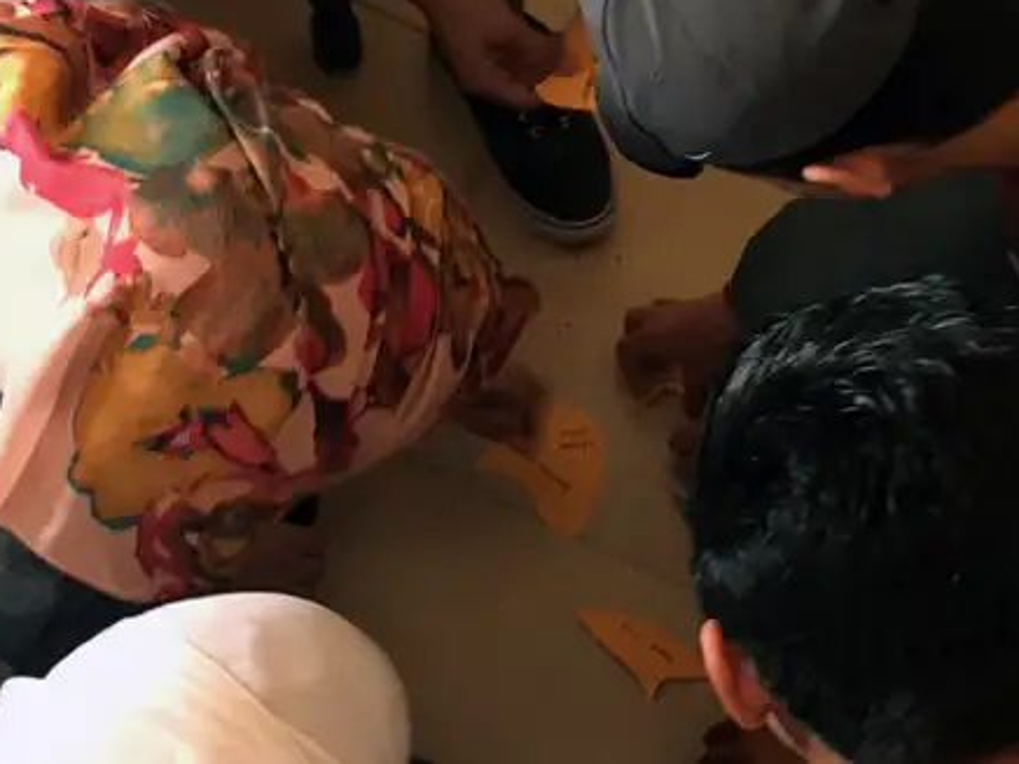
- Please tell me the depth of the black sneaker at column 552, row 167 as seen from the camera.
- Somewhere near 7.9 ft.
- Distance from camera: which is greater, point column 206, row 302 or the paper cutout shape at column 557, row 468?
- That would be the paper cutout shape at column 557, row 468.
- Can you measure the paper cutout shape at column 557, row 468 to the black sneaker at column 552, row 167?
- Approximately 0.9 ft.
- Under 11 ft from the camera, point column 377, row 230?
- Yes
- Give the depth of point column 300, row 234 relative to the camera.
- It's roughly 6.1 ft from the lens.
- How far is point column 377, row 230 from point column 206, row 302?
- About 0.5 ft apart.
